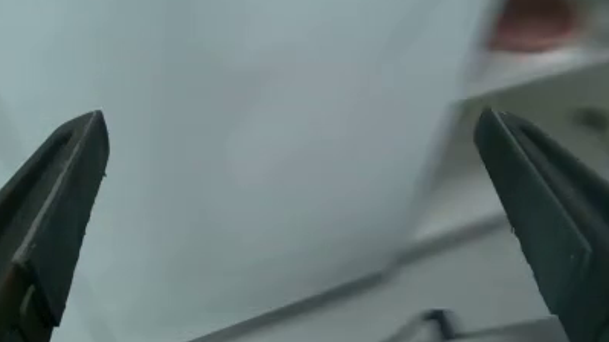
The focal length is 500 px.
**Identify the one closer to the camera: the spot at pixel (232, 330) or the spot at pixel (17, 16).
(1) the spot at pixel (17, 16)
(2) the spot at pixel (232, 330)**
1

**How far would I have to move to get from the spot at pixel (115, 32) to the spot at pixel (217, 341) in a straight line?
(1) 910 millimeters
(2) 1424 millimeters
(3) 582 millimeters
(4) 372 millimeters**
3

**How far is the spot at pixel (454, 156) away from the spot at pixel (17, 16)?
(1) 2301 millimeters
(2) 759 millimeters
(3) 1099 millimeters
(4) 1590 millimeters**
2

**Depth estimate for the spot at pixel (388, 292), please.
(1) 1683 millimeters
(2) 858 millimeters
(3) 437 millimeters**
2

